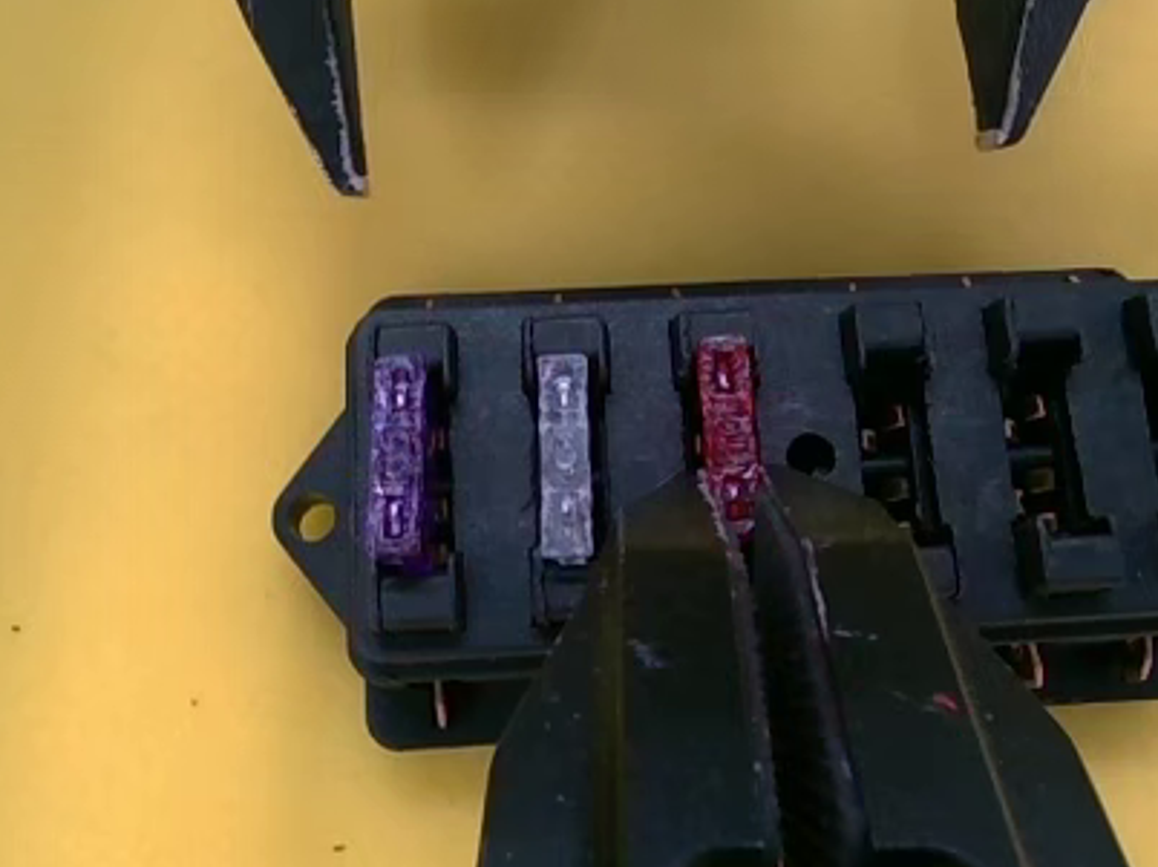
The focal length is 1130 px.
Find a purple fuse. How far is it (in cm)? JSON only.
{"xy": [398, 508], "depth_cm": 10.3}
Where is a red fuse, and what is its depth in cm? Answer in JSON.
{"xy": [727, 358], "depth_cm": 11.1}
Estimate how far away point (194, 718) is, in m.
0.13
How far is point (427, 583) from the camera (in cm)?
10.6
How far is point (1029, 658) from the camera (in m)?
0.12
